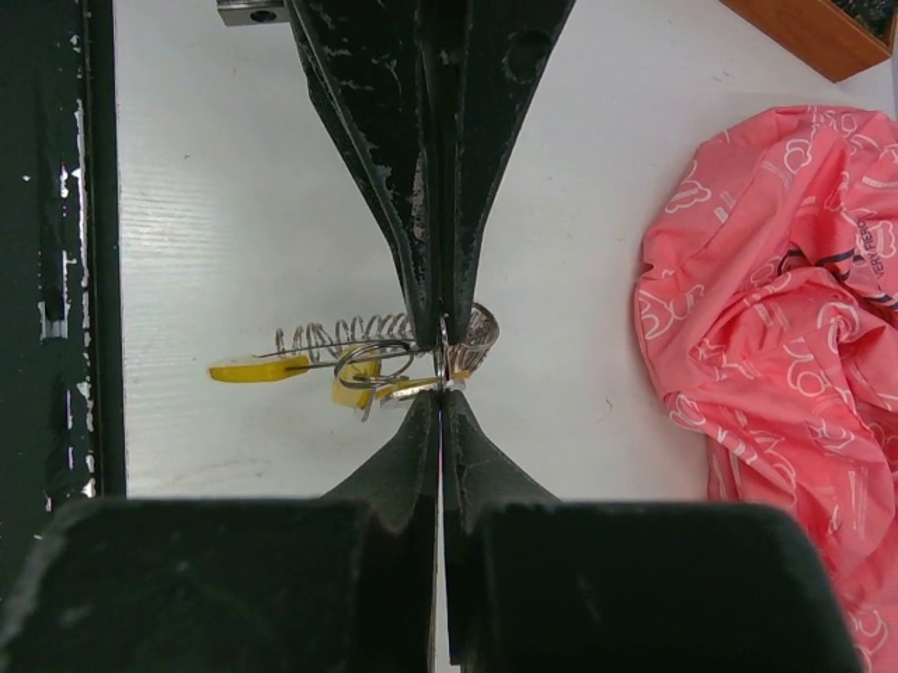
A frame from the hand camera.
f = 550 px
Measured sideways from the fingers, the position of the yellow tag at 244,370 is 0.058 m to the left.
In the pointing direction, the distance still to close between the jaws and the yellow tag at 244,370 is 0.012 m.
